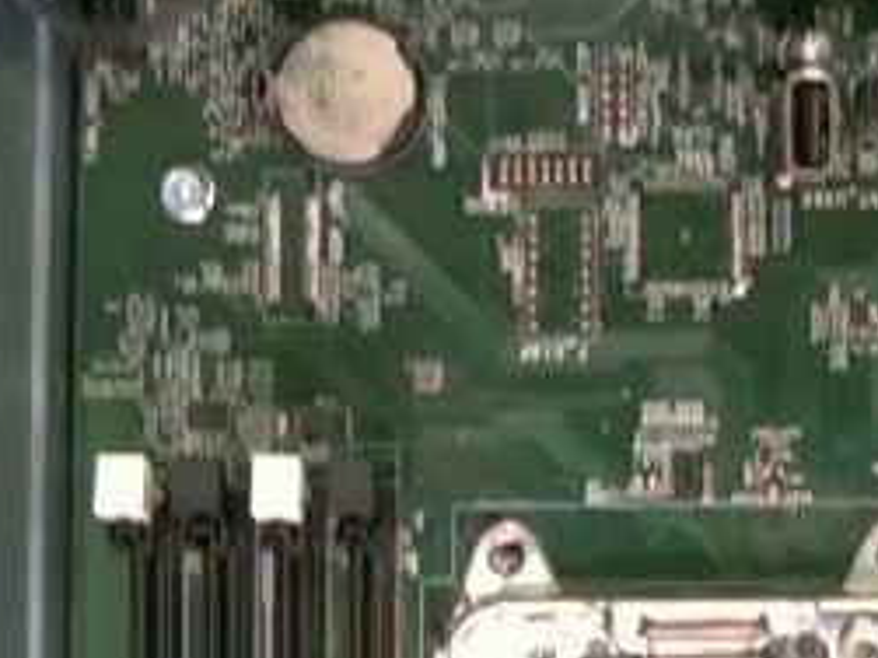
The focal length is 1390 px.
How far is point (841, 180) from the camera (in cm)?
20.6
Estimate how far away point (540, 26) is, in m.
0.21
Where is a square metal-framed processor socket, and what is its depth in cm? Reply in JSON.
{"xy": [715, 635], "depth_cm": 19.7}
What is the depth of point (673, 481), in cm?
20.4
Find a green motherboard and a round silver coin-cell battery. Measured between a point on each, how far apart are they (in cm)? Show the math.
Green motherboard: pixel (680, 246), depth ~ 20.5 cm
Round silver coin-cell battery: pixel (344, 89), depth ~ 19.8 cm
Difference across the image ~ 5.3 cm
Depth difference = 20.5 - 19.8 = 0.7 cm
Total distance = sqrt(difference across the image**2 + depth difference**2) = sqrt(5.3**2 + 0.7**2) = 5.3 cm
